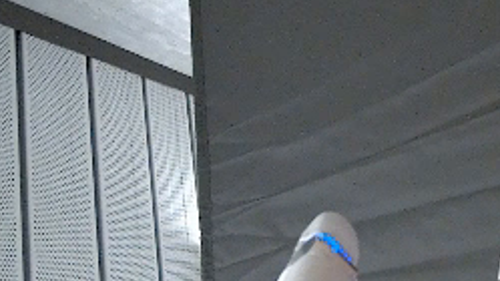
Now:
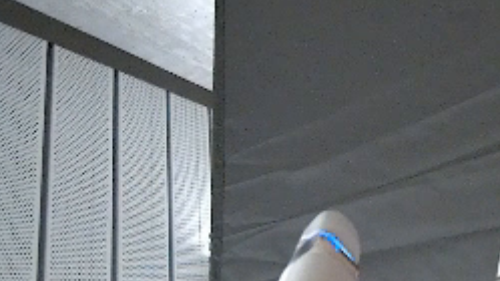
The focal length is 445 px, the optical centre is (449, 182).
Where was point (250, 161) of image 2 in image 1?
[234, 140]
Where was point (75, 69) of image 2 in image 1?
[45, 57]
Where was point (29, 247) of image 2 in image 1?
[12, 239]
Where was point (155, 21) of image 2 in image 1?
[126, 4]
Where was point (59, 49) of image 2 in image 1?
[27, 37]
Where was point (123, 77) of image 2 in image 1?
[96, 64]
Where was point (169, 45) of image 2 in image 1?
[142, 29]
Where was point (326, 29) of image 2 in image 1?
[304, 4]
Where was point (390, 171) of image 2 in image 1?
[375, 142]
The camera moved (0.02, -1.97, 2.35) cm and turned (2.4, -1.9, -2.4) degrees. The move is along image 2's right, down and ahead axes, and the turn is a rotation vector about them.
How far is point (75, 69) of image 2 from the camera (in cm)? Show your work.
Match in image 1: (45, 57)
Lens distortion: small, but non-square pixels can throw off triangulation
Estimated depth ≈ 145.2 cm
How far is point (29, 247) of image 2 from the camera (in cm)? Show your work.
Match in image 1: (12, 239)
Lens distortion: small, but non-square pixels can throw off triangulation
Estimated depth ≈ 123.3 cm
